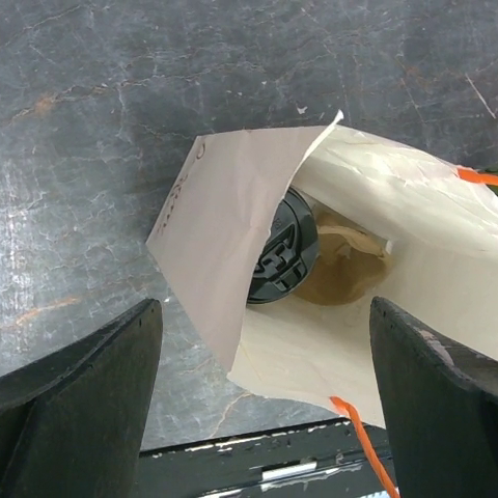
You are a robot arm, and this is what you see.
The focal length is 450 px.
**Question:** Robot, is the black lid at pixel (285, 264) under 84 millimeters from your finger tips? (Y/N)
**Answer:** N

